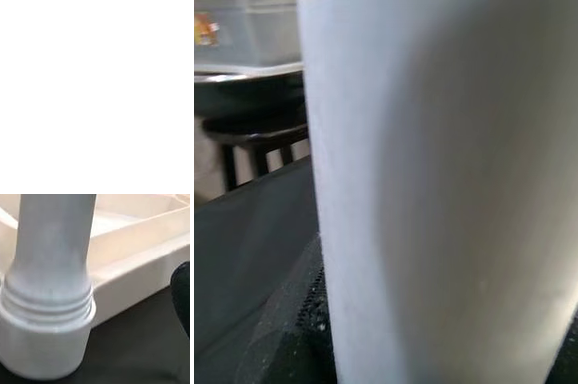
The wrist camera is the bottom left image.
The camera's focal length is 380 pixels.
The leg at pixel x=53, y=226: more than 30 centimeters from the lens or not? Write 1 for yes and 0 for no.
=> 0
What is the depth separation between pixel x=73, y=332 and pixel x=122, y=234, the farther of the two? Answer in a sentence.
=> Compared with pixel x=73, y=332, pixel x=122, y=234 is farther from the lens by 9.0 centimeters.
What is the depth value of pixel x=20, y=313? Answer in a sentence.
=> The z-distance from the camera to pixel x=20, y=313 is 19.6 centimeters.
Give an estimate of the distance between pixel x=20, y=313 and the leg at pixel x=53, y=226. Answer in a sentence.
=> Between pixel x=20, y=313 and the leg at pixel x=53, y=226, the distance is 5.1 centimeters.
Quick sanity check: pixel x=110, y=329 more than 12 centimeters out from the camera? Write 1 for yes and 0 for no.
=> 1
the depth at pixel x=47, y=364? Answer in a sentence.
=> Pixel x=47, y=364 is at a depth of 21.0 centimeters.
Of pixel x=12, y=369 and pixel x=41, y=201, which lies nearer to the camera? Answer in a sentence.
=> Comparing how far pixel x=12, y=369 and pixel x=41, y=201 are from the camera, the nearer is pixel x=41, y=201.
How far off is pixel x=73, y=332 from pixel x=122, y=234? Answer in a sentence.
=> Measured point to point, pixel x=122, y=234 and pixel x=73, y=332 are 11.6 centimeters apart.
